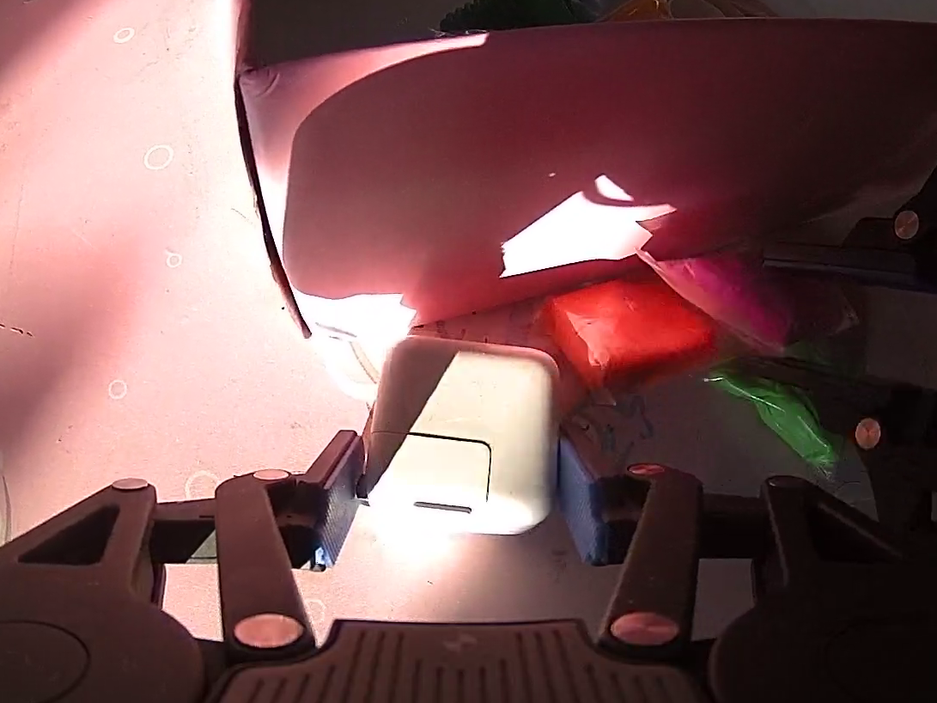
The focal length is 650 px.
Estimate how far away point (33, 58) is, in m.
0.22
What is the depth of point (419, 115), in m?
0.10
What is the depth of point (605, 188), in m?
0.14
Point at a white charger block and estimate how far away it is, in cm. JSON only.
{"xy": [464, 418], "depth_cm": 14.3}
